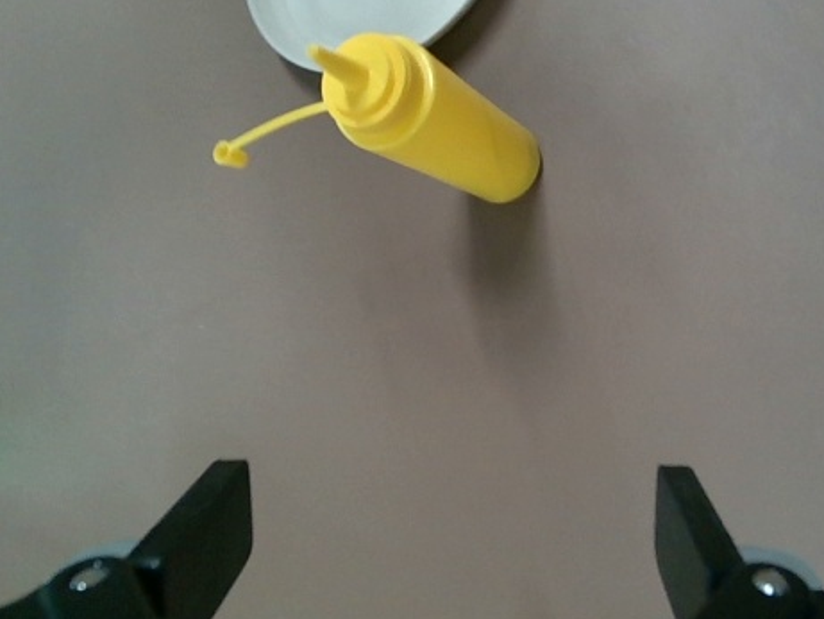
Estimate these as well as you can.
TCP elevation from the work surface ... 20.1 centimetres
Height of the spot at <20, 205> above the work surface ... 0.0 centimetres
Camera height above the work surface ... 35.5 centimetres
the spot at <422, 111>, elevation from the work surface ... 12.9 centimetres
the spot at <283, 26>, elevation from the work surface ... 1.6 centimetres
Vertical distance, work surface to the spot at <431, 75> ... 12.8 centimetres
